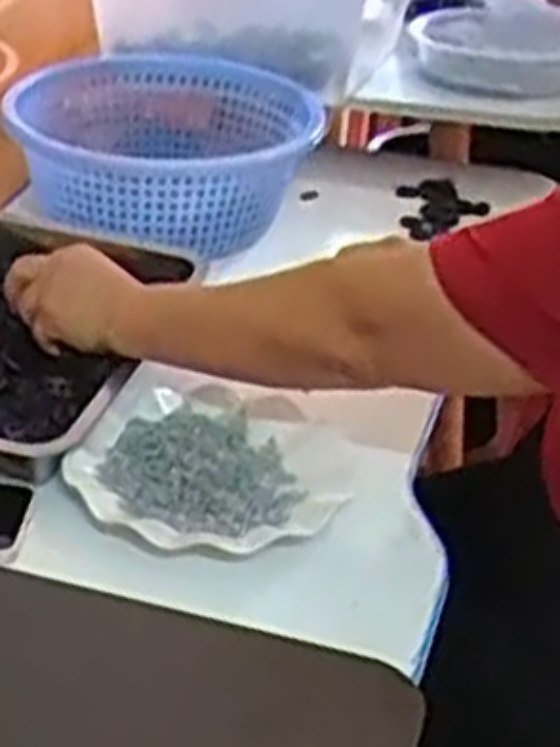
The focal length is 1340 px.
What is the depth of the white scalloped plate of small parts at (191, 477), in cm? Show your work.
Edge pixels: (63, 457), (354, 479)
Actual span ~ 19.1 cm
Span in pixels = sqrt((354 - 63)**2 + (479 - 457)**2) = 292 px
Distance = focal length * actual span / span in pixels = 1340 * 19.1 / 292 = 87.7 cm
